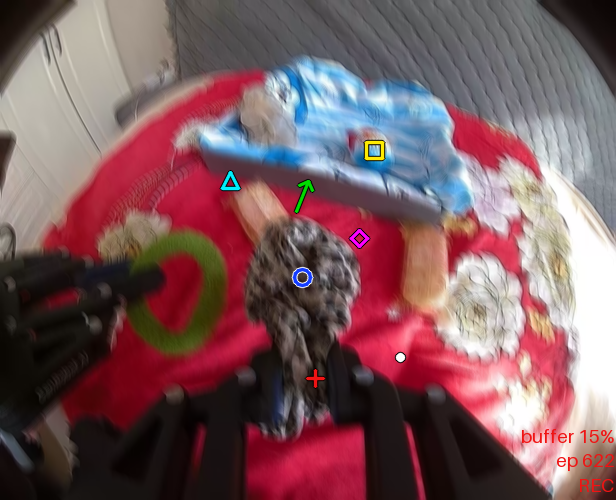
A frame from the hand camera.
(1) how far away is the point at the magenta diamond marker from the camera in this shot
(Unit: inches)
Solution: 8.7 inches
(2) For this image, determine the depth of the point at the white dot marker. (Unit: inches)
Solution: 6.7 inches
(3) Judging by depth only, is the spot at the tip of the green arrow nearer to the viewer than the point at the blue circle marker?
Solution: no
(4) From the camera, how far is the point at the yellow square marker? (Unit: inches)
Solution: 9.0 inches
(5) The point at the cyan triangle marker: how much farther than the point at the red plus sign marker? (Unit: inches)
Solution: 6.8 inches
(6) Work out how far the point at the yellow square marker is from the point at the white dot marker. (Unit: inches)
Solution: 8.2 inches
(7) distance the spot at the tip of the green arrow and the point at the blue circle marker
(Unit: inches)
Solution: 5.8 inches
